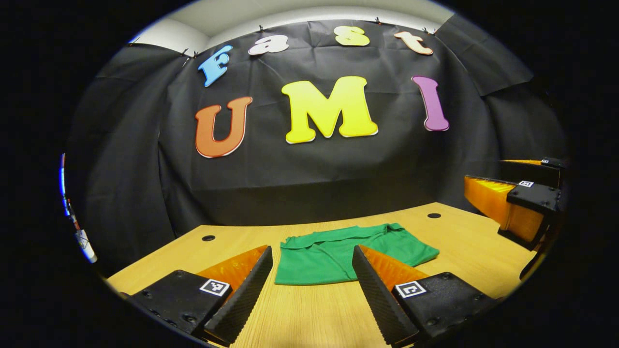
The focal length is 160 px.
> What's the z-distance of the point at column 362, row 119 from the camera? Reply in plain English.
The point at column 362, row 119 lies at roughly 52.7 cm from the camera.
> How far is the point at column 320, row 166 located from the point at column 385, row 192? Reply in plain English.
The Euclidean distance from the point at column 320, row 166 to the point at column 385, row 192 measures 28.2 cm.
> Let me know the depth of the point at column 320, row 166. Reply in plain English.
The camera sees the point at column 320, row 166 at a depth of 53.6 cm.
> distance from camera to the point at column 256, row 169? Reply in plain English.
The point at column 256, row 169 sits 53.9 cm from the camera.
